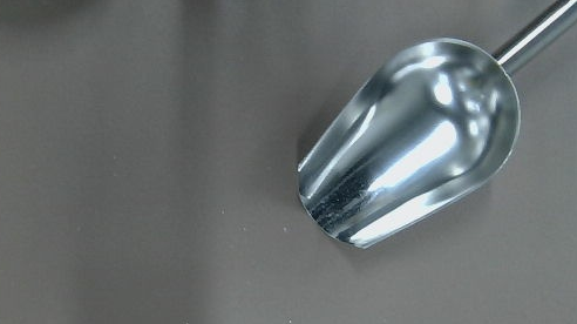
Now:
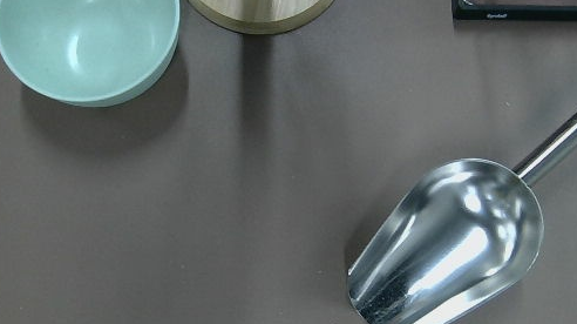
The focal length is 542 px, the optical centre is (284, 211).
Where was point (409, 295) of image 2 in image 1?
[366, 196]
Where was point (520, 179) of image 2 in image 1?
[499, 65]
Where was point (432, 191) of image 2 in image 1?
[398, 78]
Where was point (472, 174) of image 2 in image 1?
[445, 59]
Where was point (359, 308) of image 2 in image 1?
[310, 208]
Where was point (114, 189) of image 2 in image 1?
[34, 65]
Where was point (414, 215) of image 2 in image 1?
[375, 104]
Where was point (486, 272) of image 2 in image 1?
[452, 172]
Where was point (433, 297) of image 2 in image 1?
[391, 198]
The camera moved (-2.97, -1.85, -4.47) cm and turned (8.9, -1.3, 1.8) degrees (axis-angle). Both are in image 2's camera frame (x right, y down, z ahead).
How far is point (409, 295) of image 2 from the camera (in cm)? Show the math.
Match in image 1: (366, 196)
Lens distortion: small
Corrected for the turn = (366, 196) rotated by (-8.9, 1.3, -1.8) degrees = (380, 278)
Parallax in x = 380 - 409 = -29 px
Pixels from centre = 380 - 284 = 96 px
Depth = (focal length * move right - pixels from centre * move ahead) / parallax = (542 * (-2.97) - 96 * (-4.47)) / (-29) = (-1609.74 - (-429.12)) / (-29) = -1180.62 / (-29) = 40.7 cm
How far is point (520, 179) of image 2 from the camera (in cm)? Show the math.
Match in image 1: (499, 65)
Lens distortion: small
Corrected for the turn = (499, 65) rotated by (-8.9, 1.3, -1.8) degrees = (503, 145)
Parallax in y = 145 - 179 = -34 px
Pixels from centre = 145 - 211 = -66 px
Depth = (focal length * move down - pixels from centre * move ahead) / parallax = (542 * (-1.85) - (-66) * (-4.47)) / (-34) = (-1002.7 - 295.02) / (-34) = -1297.72 / (-34) = 38.2 cm
